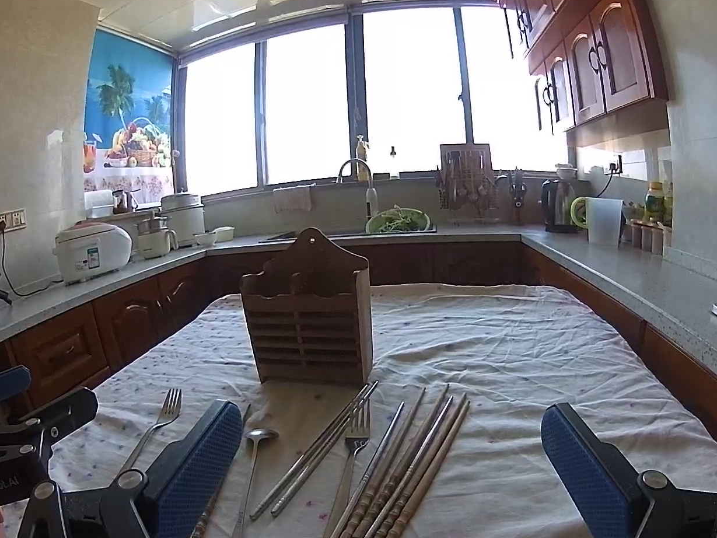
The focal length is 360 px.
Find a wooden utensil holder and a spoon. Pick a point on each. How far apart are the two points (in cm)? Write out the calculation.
Wooden utensil holder: pixel (309, 315), depth ~ 40.1 cm
Spoon: pixel (260, 434), depth ~ 32.4 cm
Gap in the image plane ~ 12.1 cm
Depth gap = 40.1 - 32.4 = 7.7 cm
Total distance = sqrt(gap in the image plane**2 + depth gap**2) = sqrt(12.1**2 + 7.7**2) = 14.3 cm
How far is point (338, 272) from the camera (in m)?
0.443
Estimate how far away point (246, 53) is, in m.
1.916
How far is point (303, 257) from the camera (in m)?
0.448
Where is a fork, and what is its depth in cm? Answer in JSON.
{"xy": [170, 413], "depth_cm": 35.4}
